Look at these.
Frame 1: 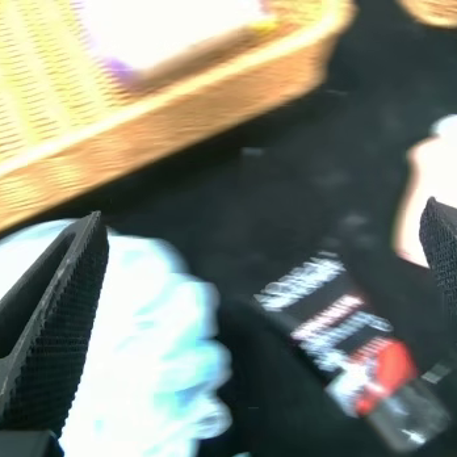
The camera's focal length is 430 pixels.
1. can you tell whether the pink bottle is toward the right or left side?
right
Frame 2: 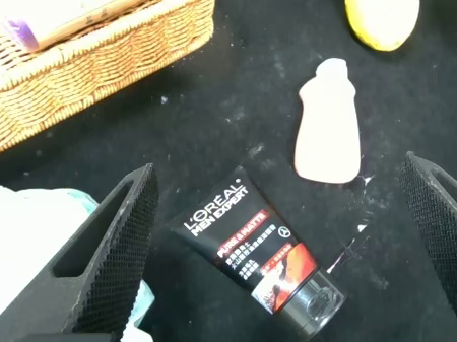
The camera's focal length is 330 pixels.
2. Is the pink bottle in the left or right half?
right
